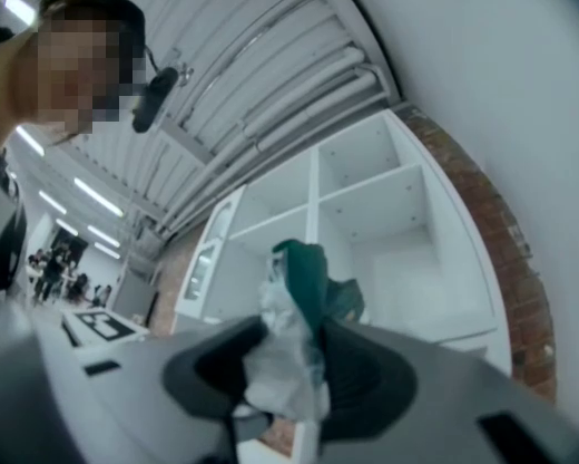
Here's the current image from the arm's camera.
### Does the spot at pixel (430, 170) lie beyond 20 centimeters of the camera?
Yes

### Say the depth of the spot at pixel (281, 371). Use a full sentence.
The camera sees the spot at pixel (281, 371) at a depth of 8.8 centimeters.

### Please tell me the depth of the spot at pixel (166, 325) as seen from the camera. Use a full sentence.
The spot at pixel (166, 325) is at a depth of 138.8 centimeters.

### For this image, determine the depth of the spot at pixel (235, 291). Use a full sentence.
The distance from the camera to the spot at pixel (235, 291) is 61.0 centimeters.

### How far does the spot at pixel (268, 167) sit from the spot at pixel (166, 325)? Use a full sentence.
The Euclidean distance from the spot at pixel (166, 325) to the spot at pixel (268, 167) measures 190.6 centimeters.

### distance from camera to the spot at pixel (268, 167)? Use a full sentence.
The spot at pixel (268, 167) has a depth from the camera of 144.9 centimeters.

